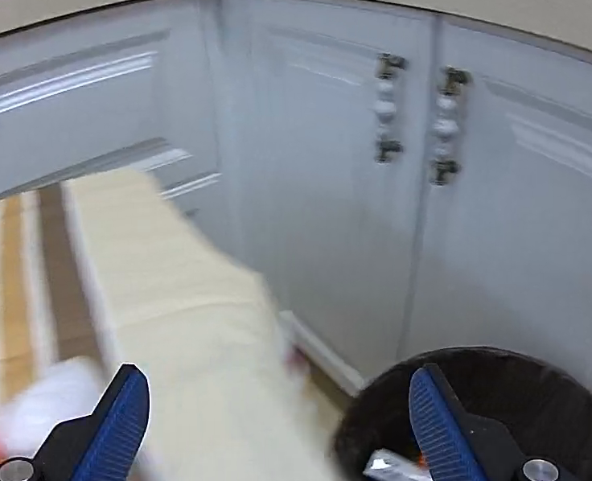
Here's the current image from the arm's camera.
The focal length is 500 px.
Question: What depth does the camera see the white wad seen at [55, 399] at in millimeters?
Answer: 169 mm.

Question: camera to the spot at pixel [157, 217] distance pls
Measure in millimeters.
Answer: 345 mm.

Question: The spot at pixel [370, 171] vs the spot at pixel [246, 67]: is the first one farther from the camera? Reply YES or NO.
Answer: NO.

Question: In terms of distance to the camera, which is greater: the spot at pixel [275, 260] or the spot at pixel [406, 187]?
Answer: The spot at pixel [275, 260].

